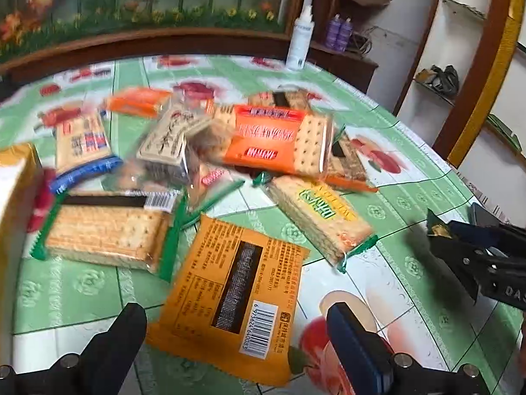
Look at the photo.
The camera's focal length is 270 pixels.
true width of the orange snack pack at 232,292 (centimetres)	6.7
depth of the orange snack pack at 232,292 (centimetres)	14.2
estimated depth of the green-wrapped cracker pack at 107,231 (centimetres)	14.3
